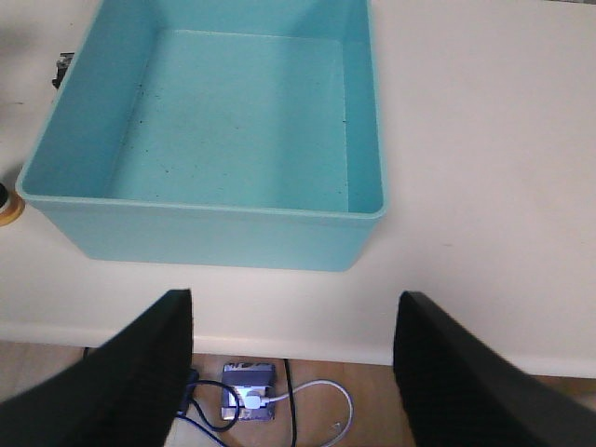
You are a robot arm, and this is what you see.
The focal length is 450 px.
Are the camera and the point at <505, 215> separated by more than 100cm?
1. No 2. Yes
1
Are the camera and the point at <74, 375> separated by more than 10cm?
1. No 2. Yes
1
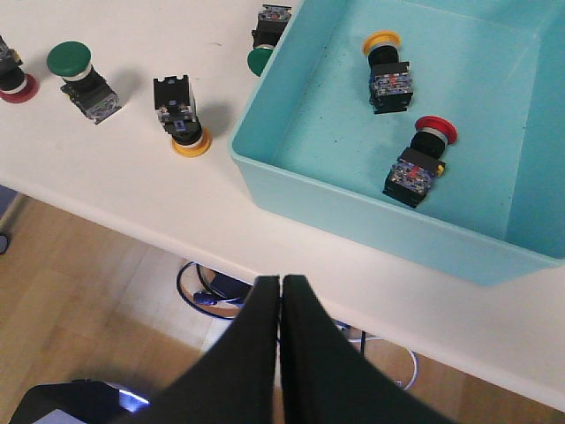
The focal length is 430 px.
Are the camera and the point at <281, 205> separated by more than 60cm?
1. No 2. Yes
1
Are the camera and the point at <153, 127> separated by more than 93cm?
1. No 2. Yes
1
